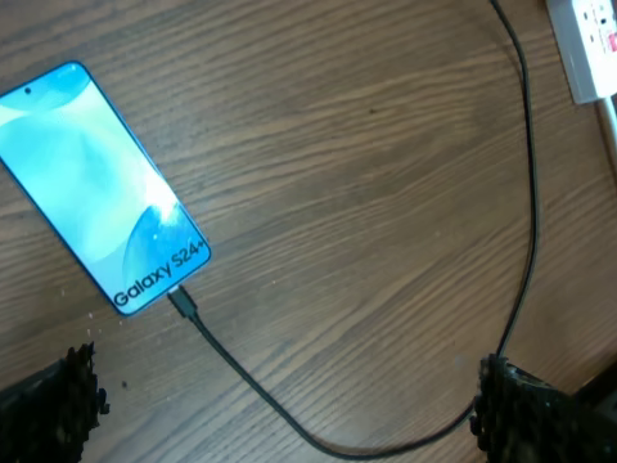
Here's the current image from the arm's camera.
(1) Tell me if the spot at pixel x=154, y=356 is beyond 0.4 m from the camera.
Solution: no
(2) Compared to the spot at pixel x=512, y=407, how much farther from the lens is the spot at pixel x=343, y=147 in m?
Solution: about 0.255 m
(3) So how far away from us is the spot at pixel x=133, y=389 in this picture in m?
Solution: about 0.282 m
